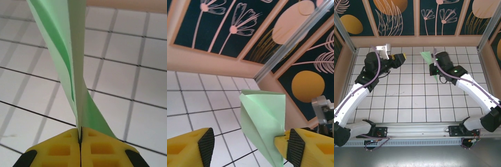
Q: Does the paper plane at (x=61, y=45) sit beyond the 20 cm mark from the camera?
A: no
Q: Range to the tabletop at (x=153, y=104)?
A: I'd say 33.8 cm.
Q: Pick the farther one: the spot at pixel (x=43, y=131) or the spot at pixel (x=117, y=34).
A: The spot at pixel (x=117, y=34) is the more distant one.
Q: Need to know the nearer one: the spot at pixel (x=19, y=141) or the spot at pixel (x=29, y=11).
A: The spot at pixel (x=19, y=141) is closest.
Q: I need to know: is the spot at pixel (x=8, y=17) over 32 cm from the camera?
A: yes
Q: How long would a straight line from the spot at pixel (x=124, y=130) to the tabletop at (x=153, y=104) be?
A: That's roughly 9.6 cm.
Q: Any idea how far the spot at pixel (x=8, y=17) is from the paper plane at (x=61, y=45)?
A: About 54.4 cm.
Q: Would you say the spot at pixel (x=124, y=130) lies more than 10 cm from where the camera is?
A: yes
